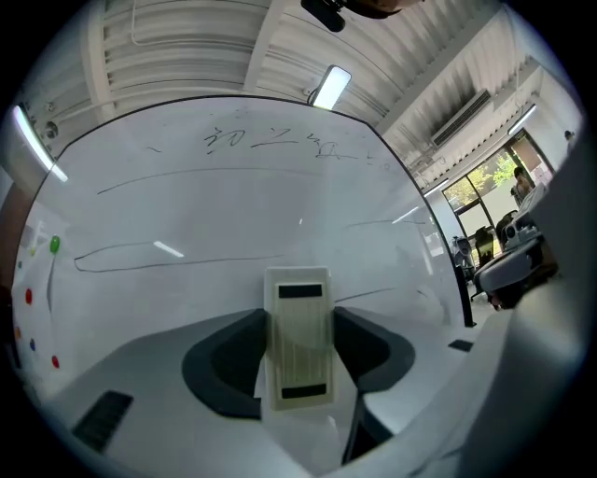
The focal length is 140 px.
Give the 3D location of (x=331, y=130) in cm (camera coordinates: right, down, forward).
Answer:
(8.9, -29.6, 32.8)

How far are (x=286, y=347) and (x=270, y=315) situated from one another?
0.027 meters

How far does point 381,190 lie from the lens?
0.884 ft

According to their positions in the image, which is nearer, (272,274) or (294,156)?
(272,274)

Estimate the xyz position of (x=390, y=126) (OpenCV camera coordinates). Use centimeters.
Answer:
(131.7, -161.2, 151.2)

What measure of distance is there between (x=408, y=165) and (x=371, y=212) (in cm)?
362.4

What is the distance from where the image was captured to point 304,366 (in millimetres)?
84

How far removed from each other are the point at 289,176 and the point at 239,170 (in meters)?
0.078

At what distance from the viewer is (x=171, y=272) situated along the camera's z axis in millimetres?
118

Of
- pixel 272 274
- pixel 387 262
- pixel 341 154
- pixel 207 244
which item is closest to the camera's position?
pixel 272 274

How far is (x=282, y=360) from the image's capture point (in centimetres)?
8.3

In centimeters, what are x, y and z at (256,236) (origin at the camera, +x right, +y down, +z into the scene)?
(-5.0, -0.2, 16.1)

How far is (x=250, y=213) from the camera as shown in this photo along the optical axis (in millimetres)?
170

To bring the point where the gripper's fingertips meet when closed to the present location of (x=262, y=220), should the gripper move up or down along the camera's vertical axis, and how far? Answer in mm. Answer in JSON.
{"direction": "up", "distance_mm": 75}

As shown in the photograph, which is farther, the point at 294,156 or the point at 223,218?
the point at 294,156

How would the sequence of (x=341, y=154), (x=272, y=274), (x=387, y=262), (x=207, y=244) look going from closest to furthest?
(x=272, y=274), (x=207, y=244), (x=387, y=262), (x=341, y=154)

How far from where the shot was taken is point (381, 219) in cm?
23.4

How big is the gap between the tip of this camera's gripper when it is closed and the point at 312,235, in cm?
9.2

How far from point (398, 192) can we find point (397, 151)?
2.962m

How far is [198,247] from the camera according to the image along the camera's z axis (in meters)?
0.137

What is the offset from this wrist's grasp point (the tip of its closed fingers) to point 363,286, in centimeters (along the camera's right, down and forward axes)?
(7.7, 1.1, 6.3)

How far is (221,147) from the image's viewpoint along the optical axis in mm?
204

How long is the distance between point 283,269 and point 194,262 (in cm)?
10.2

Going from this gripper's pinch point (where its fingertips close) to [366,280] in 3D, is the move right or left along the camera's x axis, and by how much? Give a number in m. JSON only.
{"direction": "right", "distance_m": 0.083}

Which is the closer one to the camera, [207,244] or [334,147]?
[207,244]

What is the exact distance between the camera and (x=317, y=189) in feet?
0.712

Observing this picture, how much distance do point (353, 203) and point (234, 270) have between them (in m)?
0.204
